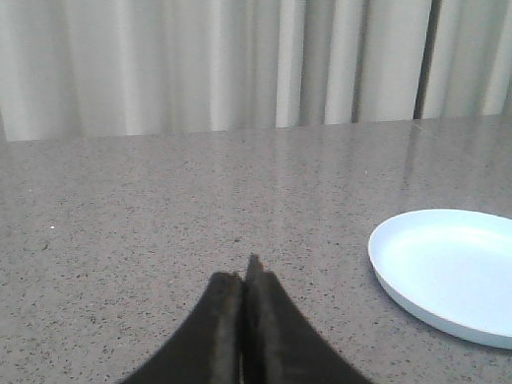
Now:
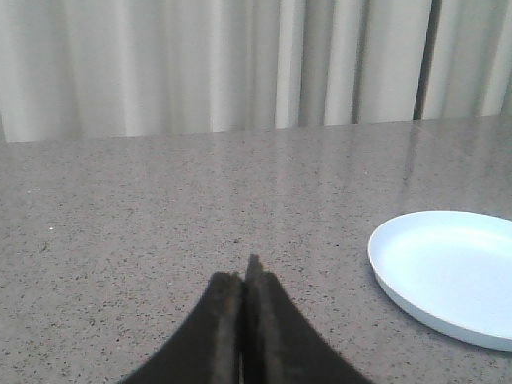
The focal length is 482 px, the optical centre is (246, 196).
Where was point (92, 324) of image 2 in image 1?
[93, 322]
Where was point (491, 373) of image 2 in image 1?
[491, 371]
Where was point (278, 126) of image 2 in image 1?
[278, 125]
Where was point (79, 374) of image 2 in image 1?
[80, 372]
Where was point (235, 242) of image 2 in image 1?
[236, 241]
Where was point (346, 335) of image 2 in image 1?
[346, 333]
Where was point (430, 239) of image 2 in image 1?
[430, 238]
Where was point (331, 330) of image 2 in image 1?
[331, 328]
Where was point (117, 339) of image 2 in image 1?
[118, 337]
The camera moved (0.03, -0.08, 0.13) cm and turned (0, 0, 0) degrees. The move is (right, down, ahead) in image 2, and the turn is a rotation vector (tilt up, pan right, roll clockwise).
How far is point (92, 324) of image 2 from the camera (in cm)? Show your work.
Same point in image 1: (93, 322)
Lens distortion: small
Corrected for the turn = (93, 322) rotated by (0, 0, 0) degrees = (93, 322)
Parallax in y = 322 - 324 = -2 px, too small to triangulate
Depth: about 36.3 cm
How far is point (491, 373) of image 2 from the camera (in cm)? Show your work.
Same point in image 1: (491, 371)
Lens distortion: small
Corrected for the turn = (491, 371) rotated by (0, 0, 0) degrees = (491, 371)
Parallax in y = 371 - 373 = -2 px, too small to triangulate
Depth: about 32.1 cm
